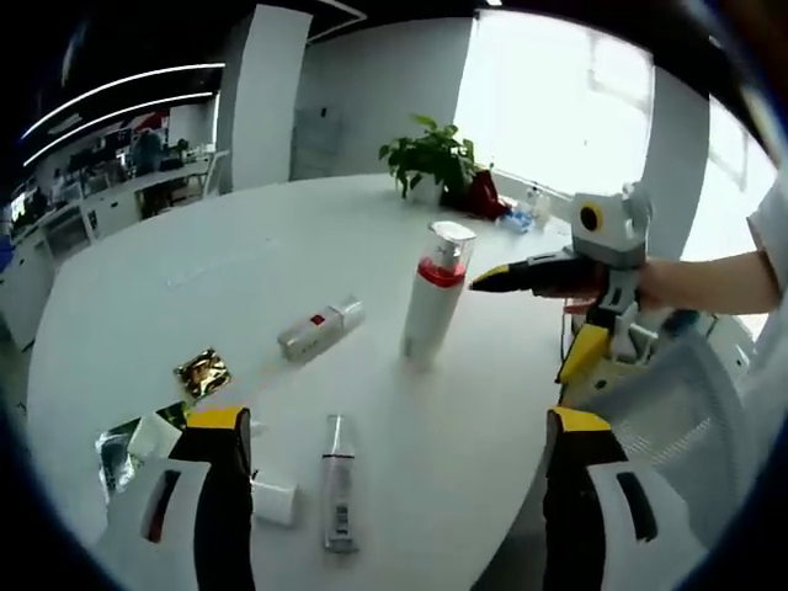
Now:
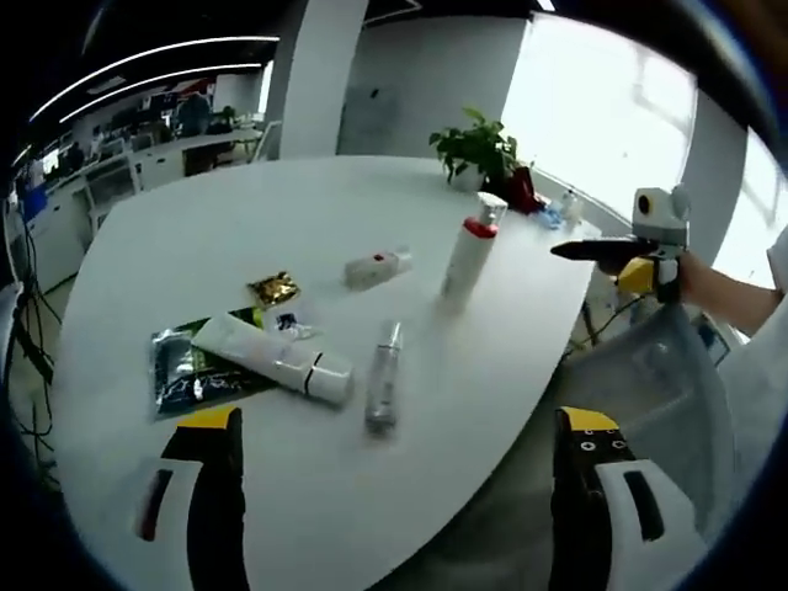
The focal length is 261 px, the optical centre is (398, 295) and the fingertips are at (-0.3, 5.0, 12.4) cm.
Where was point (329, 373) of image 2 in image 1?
[271, 488]
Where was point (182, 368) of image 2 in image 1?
[126, 480]
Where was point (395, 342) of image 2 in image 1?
[342, 450]
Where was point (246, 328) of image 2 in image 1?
[173, 434]
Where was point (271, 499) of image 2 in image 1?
out of view
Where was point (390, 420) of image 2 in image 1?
[352, 547]
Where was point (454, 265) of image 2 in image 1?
[414, 321]
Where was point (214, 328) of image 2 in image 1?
[145, 434]
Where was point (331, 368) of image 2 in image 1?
[272, 483]
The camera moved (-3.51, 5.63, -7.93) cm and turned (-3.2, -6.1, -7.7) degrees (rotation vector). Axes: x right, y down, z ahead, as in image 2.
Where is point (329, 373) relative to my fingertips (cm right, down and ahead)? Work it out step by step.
Same point in image 1: (271, 488)
Lens distortion: too large to triangulate
Estimated depth ≈ 22.6 cm
Right of the camera ≈ -6.4 cm
Down from the camera ≈ 7.2 cm
Offset = (right, down, depth) - fingertips = (-6.4, 7.2, 22.6) - (-0.3, 5.0, 12.4) = (-6.1, 2.2, 10.2) cm
Between the fingers? no
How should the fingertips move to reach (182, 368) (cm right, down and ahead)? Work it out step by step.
Same point in image 1: (126, 480)
Lens distortion: too large to triangulate
Estimated depth ≈ 20.2 cm
Right of the camera ≈ -23.5 cm
Down from the camera ≈ 8.0 cm
Offset = (right, down, depth) - fingertips = (-23.5, 8.0, 20.2) - (-0.3, 5.0, 12.4) = (-23.2, 3.0, 7.8) cm
Between the fingers? no
